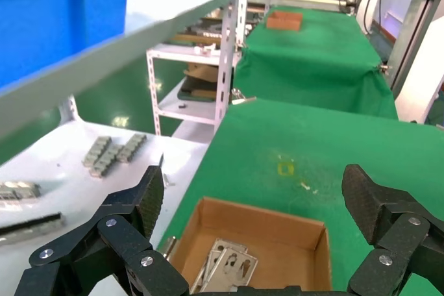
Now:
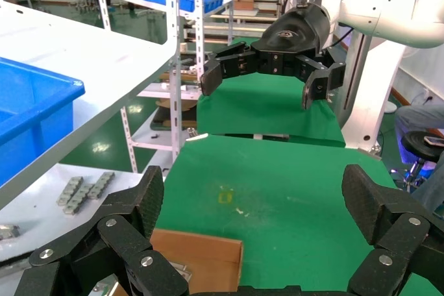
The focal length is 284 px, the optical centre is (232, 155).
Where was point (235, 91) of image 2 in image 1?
[280, 57]
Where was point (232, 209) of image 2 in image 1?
[296, 183]
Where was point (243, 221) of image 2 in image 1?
[311, 198]
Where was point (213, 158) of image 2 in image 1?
[266, 123]
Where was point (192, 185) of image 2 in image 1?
[244, 152]
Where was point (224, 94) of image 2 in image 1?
[266, 60]
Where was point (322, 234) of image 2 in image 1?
hidden
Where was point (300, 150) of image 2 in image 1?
[368, 122]
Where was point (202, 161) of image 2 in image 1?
[254, 126]
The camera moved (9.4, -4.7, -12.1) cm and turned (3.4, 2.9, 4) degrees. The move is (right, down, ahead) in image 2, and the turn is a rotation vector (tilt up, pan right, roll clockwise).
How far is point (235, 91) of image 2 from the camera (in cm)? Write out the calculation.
Same point in image 1: (280, 57)
Lens distortion: small
Without the rotation = (280, 57) rotated by (-3.4, -2.9, -4) degrees = (258, 74)
Parallax in x = 258 - 235 = 23 px
Pixels from centre = 258 - 232 = 26 px
Depth = (focal length * move right - pixels from centre * move ahead) / parallax = (284 * 9.4 - 26 * (-12.1)) / 23 = (2669.6 - (-314.6)) / 23 = 2984.2 / 23 = 129.7 cm
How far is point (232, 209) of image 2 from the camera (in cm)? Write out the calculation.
Same point in image 1: (296, 183)
Lens distortion: small
Without the rotation = (296, 183) rotated by (-3.4, -2.9, -4) degrees = (284, 196)
Parallax in x = 284 - 232 = 52 px
Pixels from centre = 284 - 232 = 52 px
Depth = (focal length * move right - pixels from centre * move ahead) / parallax = (284 * 9.4 - 52 * (-12.1)) / 52 = (2669.6 - (-629.2)) / 52 = 3298.8 / 52 = 63.4 cm
